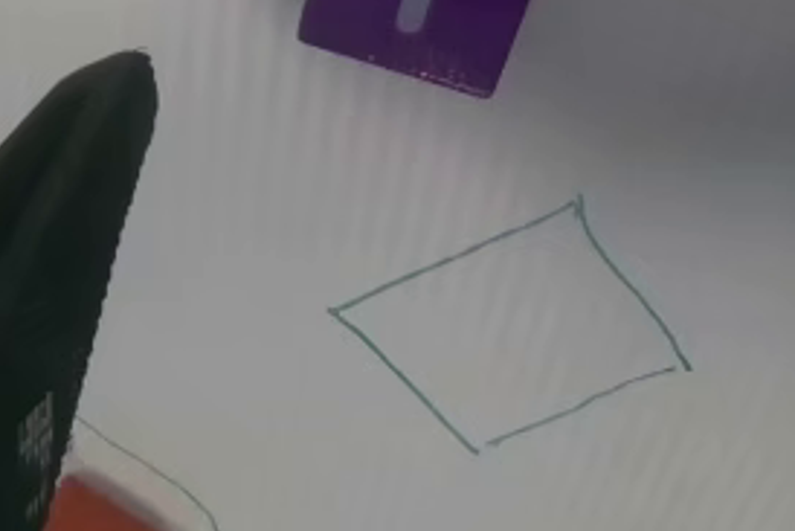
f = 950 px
From where the picture was taken, the empty green square @ 515,326 is about 17.8 cm away.
A grasp on the empty green square @ 515,326 requires a jaw opening of about 4.9 cm.
